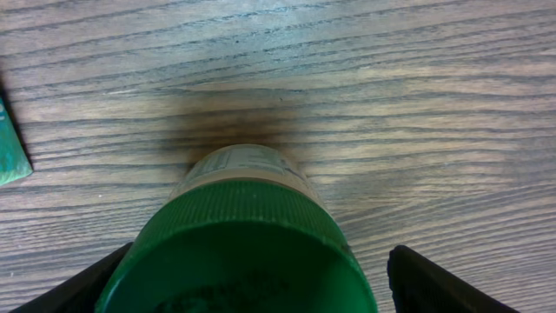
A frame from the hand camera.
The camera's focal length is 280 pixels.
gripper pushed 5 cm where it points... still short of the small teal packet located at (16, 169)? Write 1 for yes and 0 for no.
0
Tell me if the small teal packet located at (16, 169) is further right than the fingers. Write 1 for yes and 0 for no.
0
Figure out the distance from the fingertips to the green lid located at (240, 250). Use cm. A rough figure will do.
4 cm
